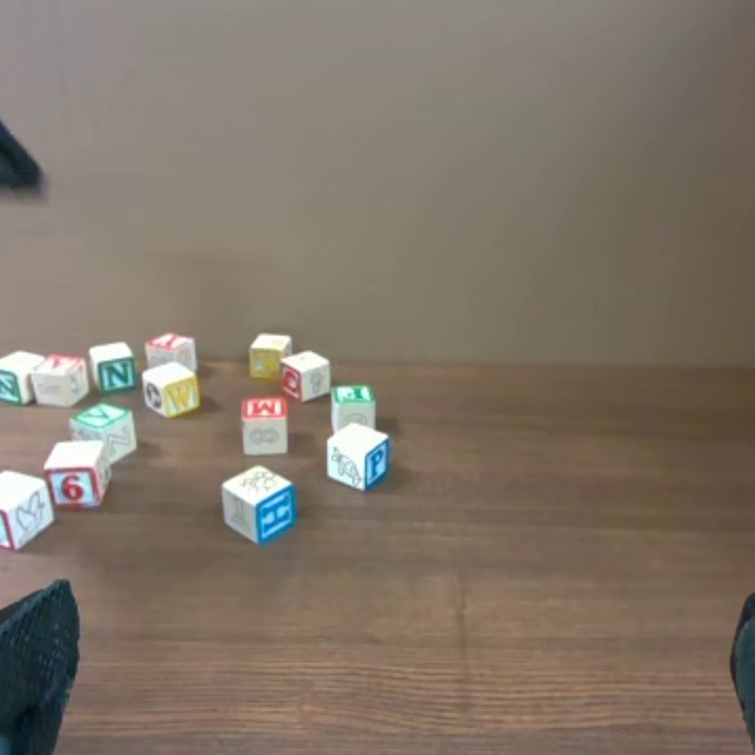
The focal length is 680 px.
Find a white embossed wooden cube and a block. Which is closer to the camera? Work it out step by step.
White embossed wooden cube: pixel (261, 410), depth ~ 48.4 cm
Block: pixel (9, 510), depth ~ 37.0 cm
Depths: 37.0 < 48.4
Closer: block
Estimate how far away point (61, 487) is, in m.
0.414
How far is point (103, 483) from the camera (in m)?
0.435
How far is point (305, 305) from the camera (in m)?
0.617
